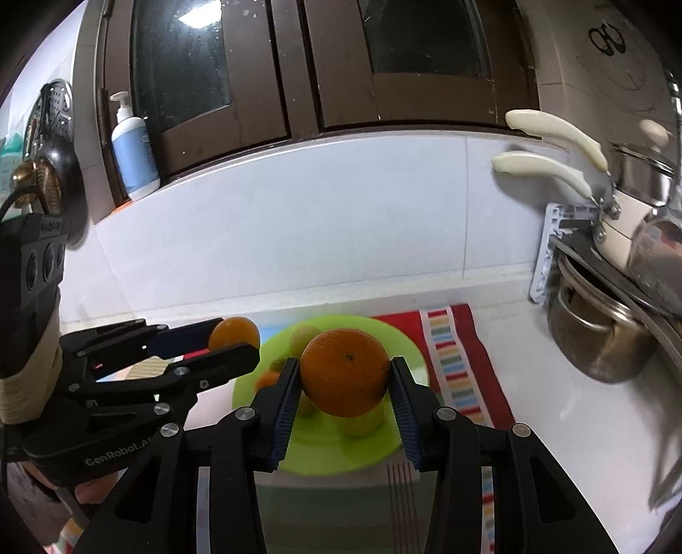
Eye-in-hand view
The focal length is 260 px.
| depth reading for the surface at <319, 121> | 30.0 cm |
| depth reading for the surface at <367, 145> | 26.2 cm |
| depth reading for the surface at <463, 320> | 32.5 cm |
| depth reading for the surface at <448, 344> | 30.8 cm |
